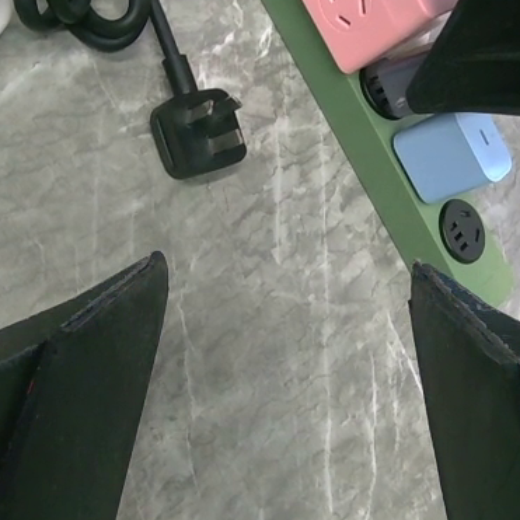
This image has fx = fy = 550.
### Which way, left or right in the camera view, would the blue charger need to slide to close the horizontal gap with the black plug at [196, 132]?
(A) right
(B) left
(B)

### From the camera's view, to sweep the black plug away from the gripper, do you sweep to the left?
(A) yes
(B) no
(A)

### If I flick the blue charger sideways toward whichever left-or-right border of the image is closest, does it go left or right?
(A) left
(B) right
(B)

